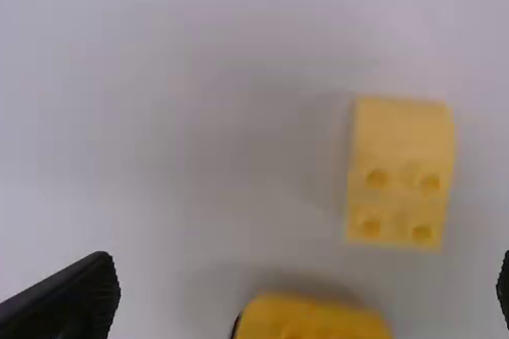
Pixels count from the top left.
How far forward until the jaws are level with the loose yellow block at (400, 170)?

4.5 cm.

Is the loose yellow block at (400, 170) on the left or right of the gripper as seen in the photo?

Right.

